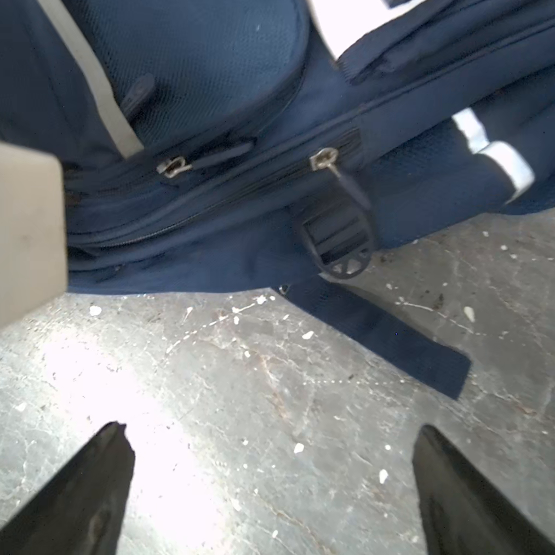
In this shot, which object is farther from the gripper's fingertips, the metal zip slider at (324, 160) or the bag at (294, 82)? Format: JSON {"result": "bag"}
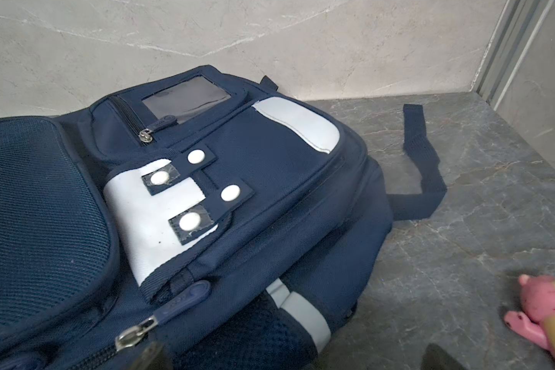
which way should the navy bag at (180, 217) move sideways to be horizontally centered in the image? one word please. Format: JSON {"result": "right"}
